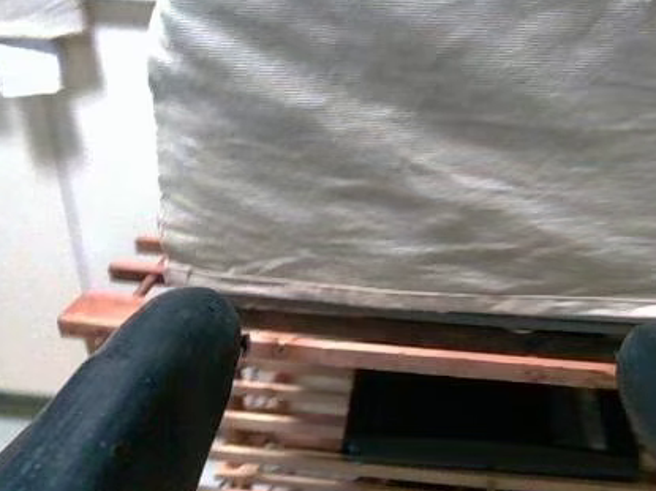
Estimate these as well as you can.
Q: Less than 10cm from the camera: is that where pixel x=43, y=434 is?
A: Yes
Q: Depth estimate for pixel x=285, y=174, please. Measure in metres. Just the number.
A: 0.434
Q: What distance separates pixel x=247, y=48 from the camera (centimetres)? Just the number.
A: 40.7
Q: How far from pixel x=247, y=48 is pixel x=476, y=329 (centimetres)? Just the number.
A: 24.4
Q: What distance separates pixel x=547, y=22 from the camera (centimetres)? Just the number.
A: 35.1
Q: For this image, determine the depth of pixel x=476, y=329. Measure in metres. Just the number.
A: 0.453
